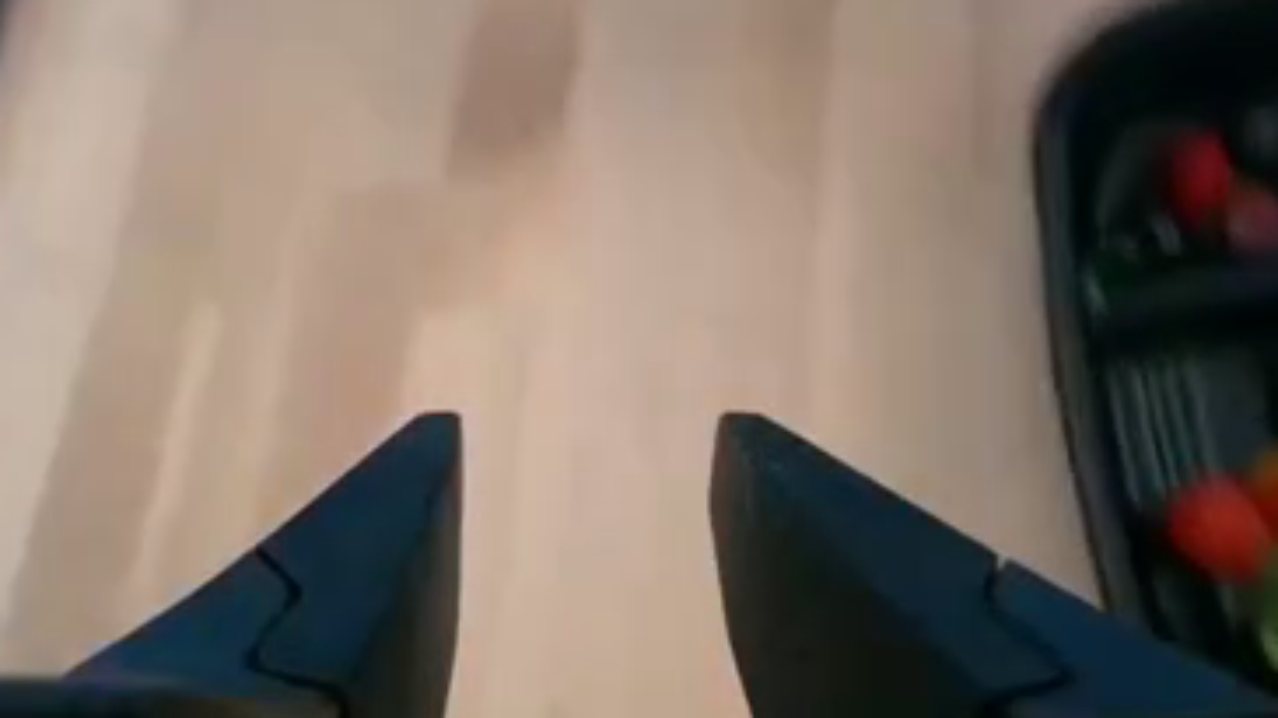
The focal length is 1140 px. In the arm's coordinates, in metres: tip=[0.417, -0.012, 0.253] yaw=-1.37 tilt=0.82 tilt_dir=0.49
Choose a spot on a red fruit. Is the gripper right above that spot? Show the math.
Red fruit: at (1216, 527)
Going straight down, the gripper lands at: (787, 691)
Gap right in the picture ≈ 0.124 m
Gap up in the picture ≈ 0.039 m
Picture right, in the arm's axes = (cos(yaw), sin(yaw)) = (cos(-1.37), sin(-1.37)) = (0.199, -0.980)
Picture up, in the arm's axes = (-sin(yaw), cos(yaw)) = (0.980, 0.199)
Move = gap right × picture right + gap up × picture up = 0.124 × (0.199, -0.980) + 0.039 × (0.980, 0.199) = (0.063, -0.114) m
New position = tip + move = (0.417, -0.012) + (0.063, -0.114) = (0.480, -0.126) m
Distance to move = √(0.063² + (-0.114)²) = 0.130 m
Lined up (within 0.02 m)? 0.130 ≥ 0.02, so no
